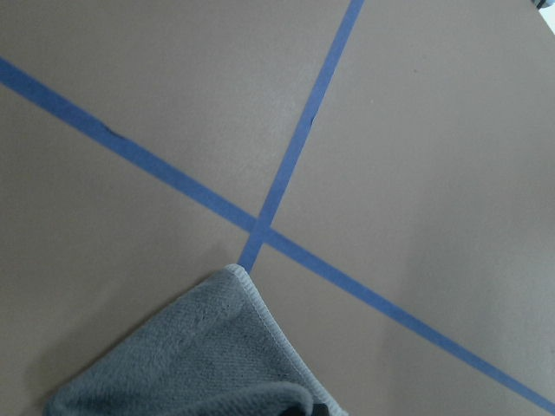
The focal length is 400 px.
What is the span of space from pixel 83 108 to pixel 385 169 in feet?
0.682

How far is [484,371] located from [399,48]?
28.1 cm

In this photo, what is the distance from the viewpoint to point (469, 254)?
35.0 centimetres

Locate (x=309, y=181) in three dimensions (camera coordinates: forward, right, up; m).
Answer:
(0.266, 0.021, 0.019)

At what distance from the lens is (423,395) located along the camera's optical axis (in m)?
0.304

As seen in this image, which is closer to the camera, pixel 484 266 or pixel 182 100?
pixel 182 100

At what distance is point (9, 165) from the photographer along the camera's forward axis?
0.179 metres

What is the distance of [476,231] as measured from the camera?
0.358m

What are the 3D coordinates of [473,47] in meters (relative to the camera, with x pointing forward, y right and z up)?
(0.383, 0.187, 0.155)

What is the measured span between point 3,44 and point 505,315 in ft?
1.378

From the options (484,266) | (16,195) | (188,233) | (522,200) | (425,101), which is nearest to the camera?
(16,195)

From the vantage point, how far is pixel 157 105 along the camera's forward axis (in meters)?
0.217

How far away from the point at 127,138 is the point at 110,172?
2.0 centimetres

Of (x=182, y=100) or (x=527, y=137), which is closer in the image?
(x=182, y=100)

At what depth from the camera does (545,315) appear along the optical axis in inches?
15.97

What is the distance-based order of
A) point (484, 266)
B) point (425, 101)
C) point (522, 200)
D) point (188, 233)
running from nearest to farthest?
point (188, 233)
point (425, 101)
point (484, 266)
point (522, 200)

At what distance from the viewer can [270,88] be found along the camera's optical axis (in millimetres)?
257

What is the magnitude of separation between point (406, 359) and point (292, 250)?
0.128 metres

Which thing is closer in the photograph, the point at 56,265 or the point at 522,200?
the point at 56,265

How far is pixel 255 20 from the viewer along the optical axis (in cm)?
25.5

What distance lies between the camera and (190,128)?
0.226 meters

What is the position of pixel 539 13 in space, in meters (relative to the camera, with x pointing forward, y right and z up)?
(0.465, 0.306, 0.229)

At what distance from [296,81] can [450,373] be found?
0.842ft
